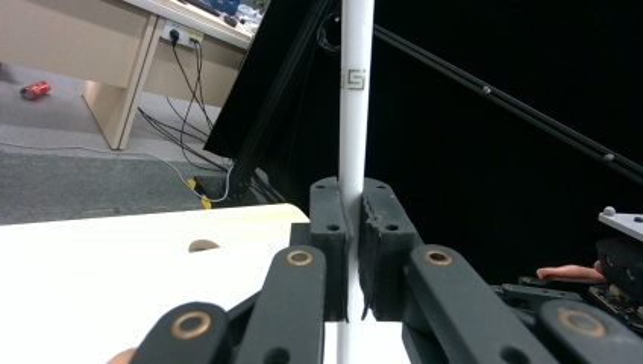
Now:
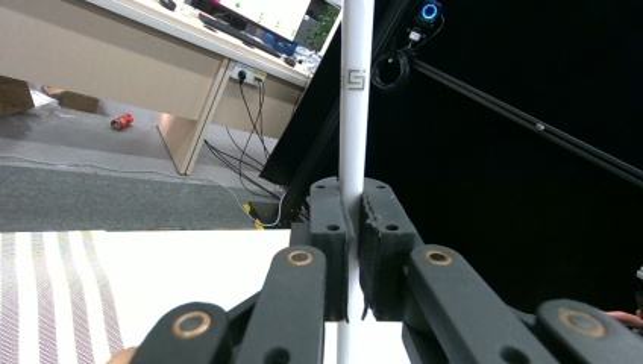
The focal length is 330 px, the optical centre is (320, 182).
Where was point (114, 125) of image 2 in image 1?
[25, 94]
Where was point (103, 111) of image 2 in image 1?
[10, 78]
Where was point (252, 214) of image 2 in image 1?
[198, 190]
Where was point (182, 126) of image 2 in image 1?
[111, 95]
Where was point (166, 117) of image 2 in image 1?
[91, 85]
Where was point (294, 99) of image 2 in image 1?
[237, 63]
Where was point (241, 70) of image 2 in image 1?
[173, 29]
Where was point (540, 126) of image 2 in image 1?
[487, 89]
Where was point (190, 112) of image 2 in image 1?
[117, 79]
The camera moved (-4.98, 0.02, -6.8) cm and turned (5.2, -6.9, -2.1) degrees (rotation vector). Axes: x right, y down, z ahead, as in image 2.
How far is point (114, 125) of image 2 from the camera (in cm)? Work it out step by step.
Same point in image 1: (25, 94)
Lens distortion: small
Corrected for the turn = (25, 94) rotated by (-5.2, 6.9, 2.1) degrees = (97, 123)
Disparity in x = 97 − 114 = -17 px
Pixels from centre = 97 − 320 = -223 px
Depth = (focal length × move right − pixels from centre × move ahead) / disparity = (330 × (-4.98) − (-223) × (-6.8)) / (-17) = (-1643.4 − 1516.4) / (-17) = -3159.8 / (-17) = 185.9 cm
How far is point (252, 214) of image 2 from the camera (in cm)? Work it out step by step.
Same point in image 1: (198, 190)
Lens distortion: small
Corrected for the turn = (198, 190) rotated by (-5.2, 6.9, 2.1) degrees = (240, 216)
Disparity in x = 240 − 252 = -12 px
Pixels from centre = 240 − 320 = -80 px
Depth = (focal length × move right − pixels from centre × move ahead) / disparity = (330 × (-4.98) − (-80) × (-6.8)) / (-12) = (-1643.4 − 544) / (-12) = -2187.4 / (-12) = 182.3 cm
